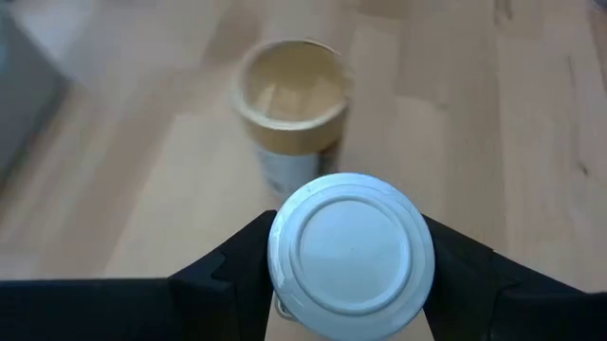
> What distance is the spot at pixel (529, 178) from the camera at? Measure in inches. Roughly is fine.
10 in
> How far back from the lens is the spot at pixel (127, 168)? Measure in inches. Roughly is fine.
10 in
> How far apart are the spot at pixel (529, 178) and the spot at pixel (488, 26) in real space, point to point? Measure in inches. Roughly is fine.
7 in
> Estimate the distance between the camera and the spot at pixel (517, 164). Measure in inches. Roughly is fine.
10 in
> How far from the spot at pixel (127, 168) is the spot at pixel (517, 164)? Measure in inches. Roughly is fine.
13 in
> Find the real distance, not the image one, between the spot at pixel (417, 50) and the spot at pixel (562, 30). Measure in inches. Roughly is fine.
6 in
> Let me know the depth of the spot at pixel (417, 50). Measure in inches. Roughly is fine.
12 in
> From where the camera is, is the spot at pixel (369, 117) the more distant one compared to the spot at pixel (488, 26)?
no
